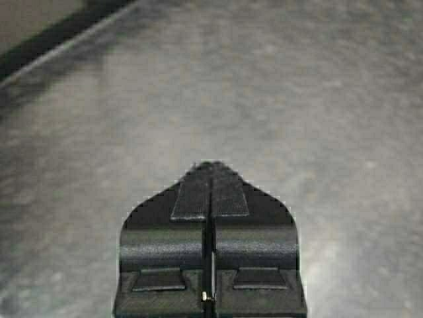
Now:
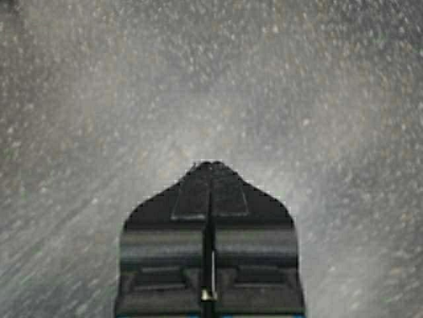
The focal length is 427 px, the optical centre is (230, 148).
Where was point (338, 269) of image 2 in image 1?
out of view
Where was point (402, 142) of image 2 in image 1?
out of view
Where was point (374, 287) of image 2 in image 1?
out of view
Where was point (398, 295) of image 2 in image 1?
out of view
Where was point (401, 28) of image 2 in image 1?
out of view
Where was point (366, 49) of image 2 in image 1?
out of view
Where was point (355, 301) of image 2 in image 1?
out of view
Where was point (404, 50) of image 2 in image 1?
out of view
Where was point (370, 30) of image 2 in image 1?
out of view
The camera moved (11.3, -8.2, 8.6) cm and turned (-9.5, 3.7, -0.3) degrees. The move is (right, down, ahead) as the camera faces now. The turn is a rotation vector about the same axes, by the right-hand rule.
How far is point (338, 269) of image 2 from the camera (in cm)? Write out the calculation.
Match in image 1: out of view, so can't triangulate
Depth by eye ≈ 74.9 cm
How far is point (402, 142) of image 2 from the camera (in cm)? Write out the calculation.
Match in image 1: out of view, so can't triangulate
Depth by eye ≈ 80.1 cm
